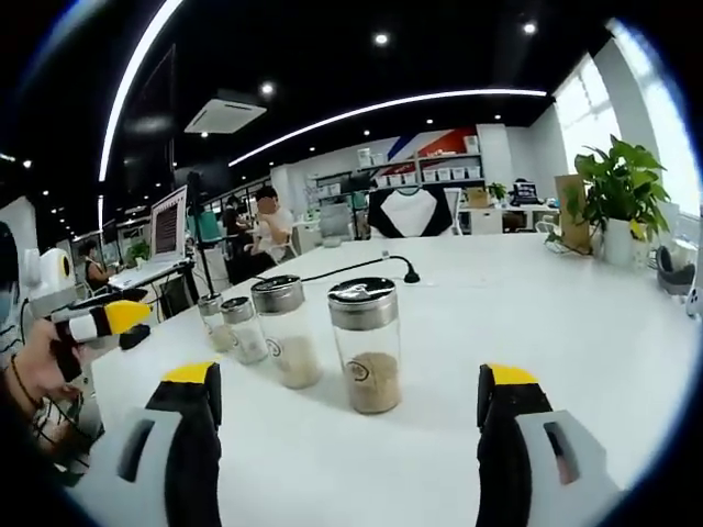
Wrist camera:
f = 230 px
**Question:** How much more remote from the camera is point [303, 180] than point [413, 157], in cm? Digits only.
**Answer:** 131.2

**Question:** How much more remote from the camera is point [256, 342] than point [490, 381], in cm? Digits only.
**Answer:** 20.3

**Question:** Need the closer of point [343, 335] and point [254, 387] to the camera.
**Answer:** point [343, 335]

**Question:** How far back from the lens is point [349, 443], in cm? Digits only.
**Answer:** 15.3

